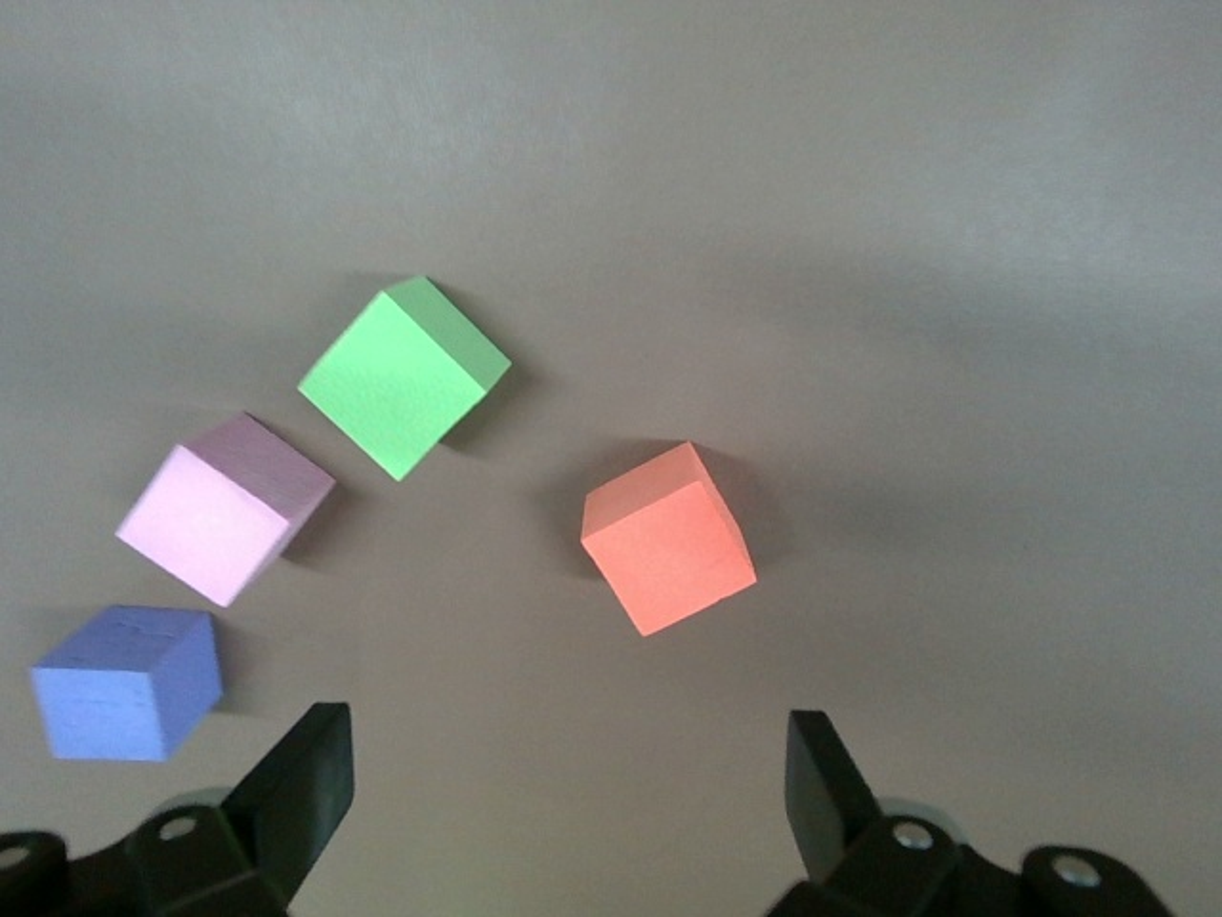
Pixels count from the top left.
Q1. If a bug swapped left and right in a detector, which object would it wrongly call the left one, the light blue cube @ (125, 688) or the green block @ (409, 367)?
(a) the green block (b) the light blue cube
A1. a

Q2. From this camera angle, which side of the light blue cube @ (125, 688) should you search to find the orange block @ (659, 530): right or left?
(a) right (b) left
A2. a

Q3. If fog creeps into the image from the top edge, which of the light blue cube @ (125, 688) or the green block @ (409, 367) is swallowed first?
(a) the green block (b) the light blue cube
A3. a

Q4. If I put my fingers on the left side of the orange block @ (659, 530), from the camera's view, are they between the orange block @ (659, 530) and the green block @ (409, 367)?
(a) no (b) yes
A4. b

